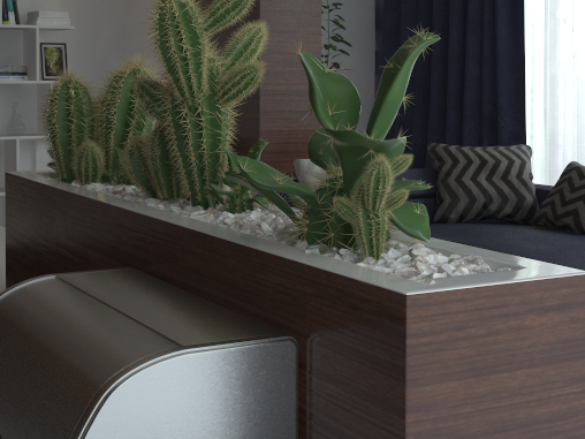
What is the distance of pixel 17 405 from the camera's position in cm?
86

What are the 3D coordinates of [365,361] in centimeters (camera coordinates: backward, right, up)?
(-77, 5, -10)

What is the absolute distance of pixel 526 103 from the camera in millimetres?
6775

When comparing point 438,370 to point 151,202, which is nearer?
point 438,370

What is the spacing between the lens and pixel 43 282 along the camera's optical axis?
41.1 inches

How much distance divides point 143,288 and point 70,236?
0.36 m

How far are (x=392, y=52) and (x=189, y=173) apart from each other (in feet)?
22.3

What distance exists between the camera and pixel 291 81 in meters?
6.42

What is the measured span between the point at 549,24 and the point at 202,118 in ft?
18.7

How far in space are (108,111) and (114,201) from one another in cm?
26

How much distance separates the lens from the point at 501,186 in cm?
572

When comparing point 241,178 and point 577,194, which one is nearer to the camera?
point 241,178

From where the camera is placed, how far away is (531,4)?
6.67 metres

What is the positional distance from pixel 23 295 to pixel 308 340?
1.10ft

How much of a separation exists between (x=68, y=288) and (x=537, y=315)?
46 centimetres

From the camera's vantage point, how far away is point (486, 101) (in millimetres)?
6959

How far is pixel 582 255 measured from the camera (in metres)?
4.74

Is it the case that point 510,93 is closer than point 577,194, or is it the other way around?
point 577,194

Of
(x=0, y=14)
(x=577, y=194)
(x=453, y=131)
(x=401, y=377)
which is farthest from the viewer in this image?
(x=453, y=131)

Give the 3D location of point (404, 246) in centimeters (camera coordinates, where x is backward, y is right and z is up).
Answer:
(-93, 10, -2)

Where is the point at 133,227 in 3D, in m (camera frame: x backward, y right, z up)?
(-1.14, -0.18, -0.01)

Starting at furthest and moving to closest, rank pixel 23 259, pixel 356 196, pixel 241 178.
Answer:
pixel 23 259, pixel 241 178, pixel 356 196

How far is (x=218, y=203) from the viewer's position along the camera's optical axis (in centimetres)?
119
